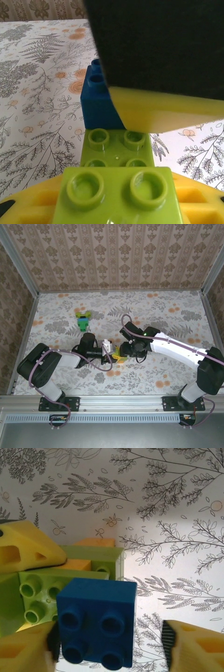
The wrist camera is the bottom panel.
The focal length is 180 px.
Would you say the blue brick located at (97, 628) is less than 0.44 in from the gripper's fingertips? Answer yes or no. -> no
